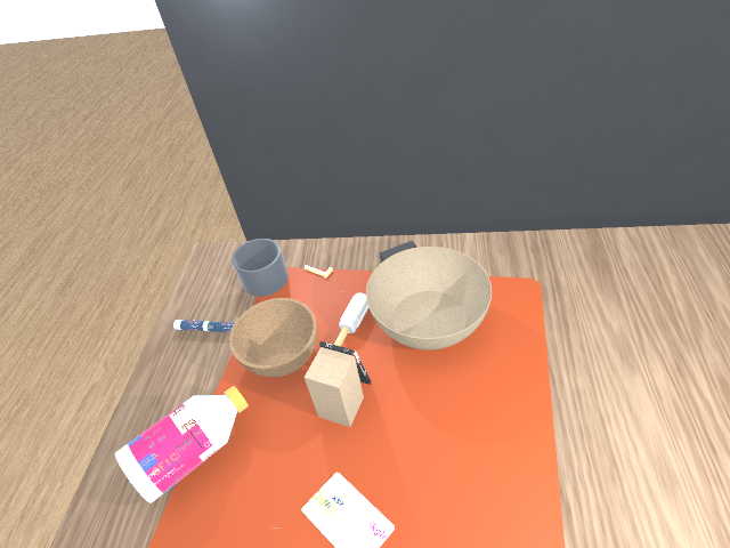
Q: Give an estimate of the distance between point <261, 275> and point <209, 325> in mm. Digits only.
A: 101
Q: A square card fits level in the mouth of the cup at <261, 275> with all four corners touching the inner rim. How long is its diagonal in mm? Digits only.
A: 66
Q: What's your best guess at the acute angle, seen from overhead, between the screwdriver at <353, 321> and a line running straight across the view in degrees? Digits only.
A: 67
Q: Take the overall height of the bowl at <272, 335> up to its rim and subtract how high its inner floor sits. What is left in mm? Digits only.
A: 46
